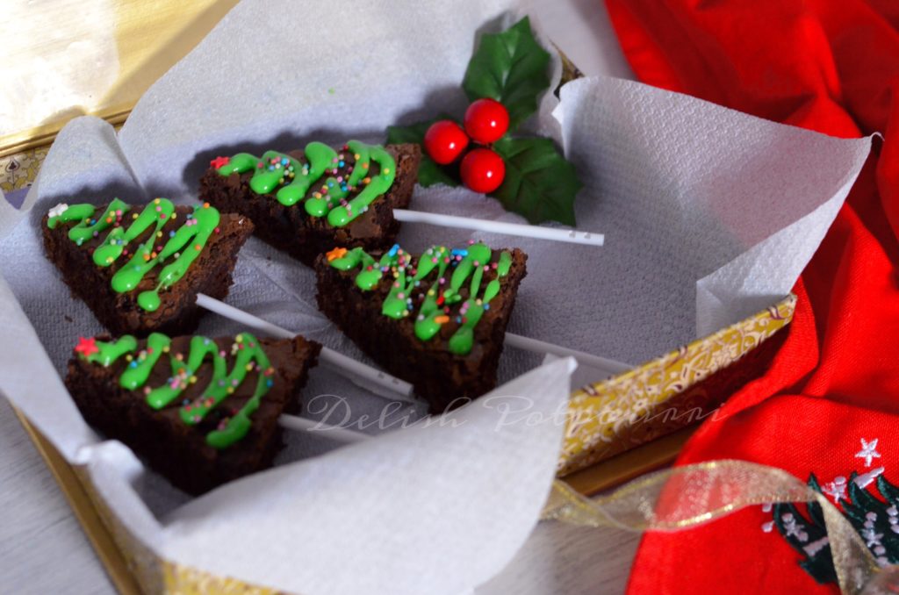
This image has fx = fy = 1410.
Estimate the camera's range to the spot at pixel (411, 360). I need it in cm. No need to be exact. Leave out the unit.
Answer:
44
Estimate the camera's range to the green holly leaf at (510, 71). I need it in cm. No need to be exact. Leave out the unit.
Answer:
52
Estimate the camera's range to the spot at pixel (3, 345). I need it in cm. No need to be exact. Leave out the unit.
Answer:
40
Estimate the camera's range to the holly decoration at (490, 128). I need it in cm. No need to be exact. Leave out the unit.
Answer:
51
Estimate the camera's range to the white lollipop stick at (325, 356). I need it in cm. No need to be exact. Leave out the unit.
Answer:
45
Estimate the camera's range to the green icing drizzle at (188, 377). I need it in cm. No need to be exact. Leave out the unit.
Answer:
42
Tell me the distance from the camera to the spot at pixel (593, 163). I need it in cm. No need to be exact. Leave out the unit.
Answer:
51
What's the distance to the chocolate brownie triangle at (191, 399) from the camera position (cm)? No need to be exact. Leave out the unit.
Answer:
42
